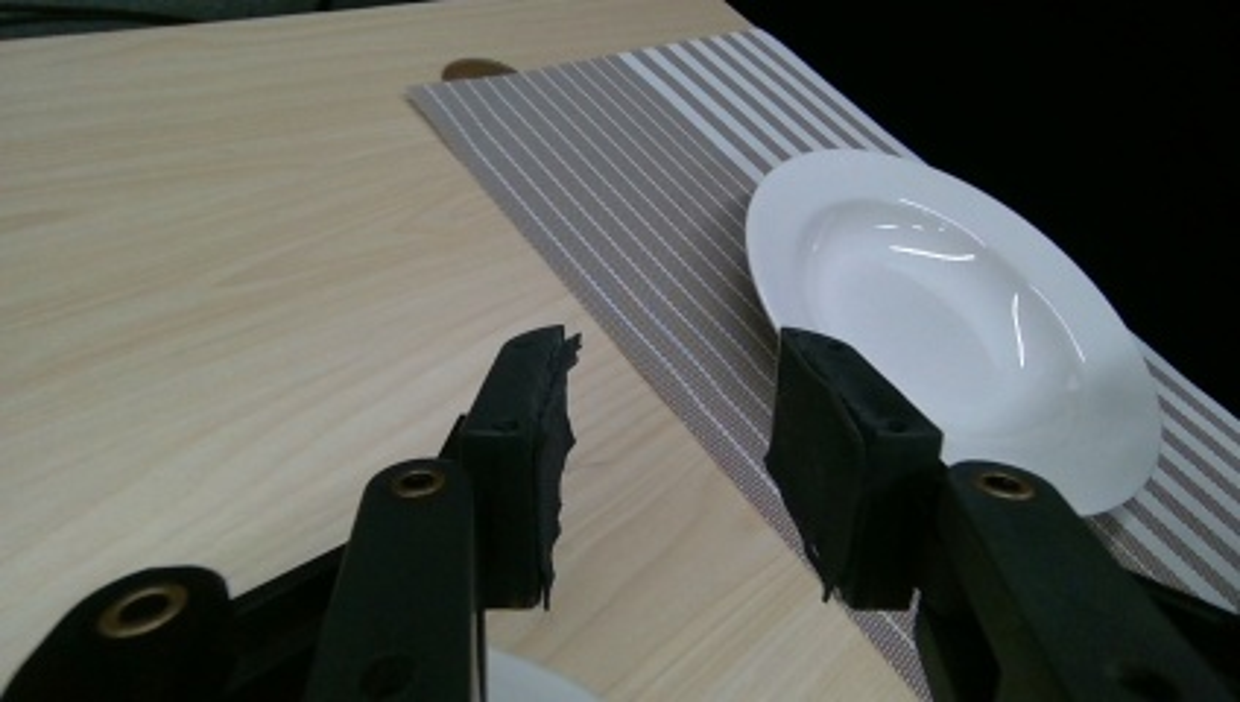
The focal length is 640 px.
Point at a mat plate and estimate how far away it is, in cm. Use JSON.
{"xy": [949, 320], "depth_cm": 34.7}
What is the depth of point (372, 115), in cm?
32.3
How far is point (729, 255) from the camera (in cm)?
33.2
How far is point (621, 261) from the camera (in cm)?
30.9
